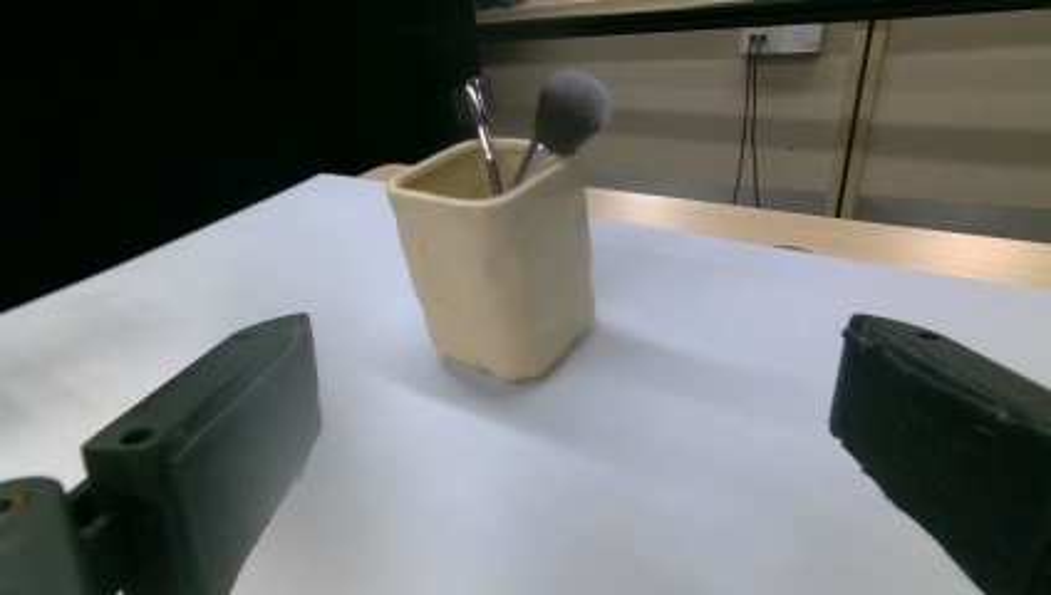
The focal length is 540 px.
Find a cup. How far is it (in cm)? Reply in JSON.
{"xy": [494, 249], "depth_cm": 24.3}
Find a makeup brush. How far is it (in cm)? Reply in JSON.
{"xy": [573, 95], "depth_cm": 24.8}
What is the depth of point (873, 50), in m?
1.168
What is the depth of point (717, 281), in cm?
34.7
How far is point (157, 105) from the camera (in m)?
0.915
